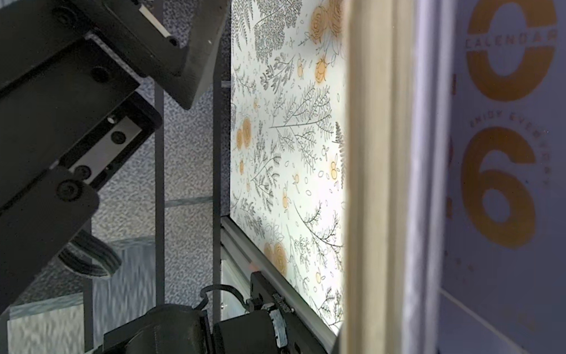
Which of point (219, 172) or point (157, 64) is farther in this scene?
point (219, 172)

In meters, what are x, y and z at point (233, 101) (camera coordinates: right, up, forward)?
(-0.068, 0.108, 0.593)

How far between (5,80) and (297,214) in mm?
260

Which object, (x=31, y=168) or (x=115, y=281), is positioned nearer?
(x=31, y=168)

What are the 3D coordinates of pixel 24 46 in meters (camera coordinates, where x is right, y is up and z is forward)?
(-0.090, 0.046, 0.158)

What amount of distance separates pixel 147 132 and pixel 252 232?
1.139 feet

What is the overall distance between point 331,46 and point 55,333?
59.5cm

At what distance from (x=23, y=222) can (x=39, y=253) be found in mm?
11

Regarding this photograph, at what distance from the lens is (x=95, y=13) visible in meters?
0.17

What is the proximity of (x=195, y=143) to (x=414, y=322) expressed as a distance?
646mm

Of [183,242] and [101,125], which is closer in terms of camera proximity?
[101,125]

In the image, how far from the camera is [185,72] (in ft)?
0.56

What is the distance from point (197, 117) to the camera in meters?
0.67

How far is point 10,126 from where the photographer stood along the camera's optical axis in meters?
0.15

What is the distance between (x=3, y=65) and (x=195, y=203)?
0.55 metres

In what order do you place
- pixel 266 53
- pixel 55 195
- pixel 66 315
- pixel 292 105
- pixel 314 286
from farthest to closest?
pixel 66 315
pixel 266 53
pixel 292 105
pixel 314 286
pixel 55 195

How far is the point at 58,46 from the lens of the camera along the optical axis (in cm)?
16.5

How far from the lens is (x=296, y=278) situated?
0.39 m

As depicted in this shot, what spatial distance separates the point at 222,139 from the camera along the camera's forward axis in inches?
27.12

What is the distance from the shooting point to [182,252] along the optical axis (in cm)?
70.9

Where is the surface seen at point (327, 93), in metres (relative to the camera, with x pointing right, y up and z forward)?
(0.038, 0.064, 0.304)

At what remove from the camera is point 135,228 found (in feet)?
2.22

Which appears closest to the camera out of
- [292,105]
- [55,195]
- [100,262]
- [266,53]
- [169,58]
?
[55,195]
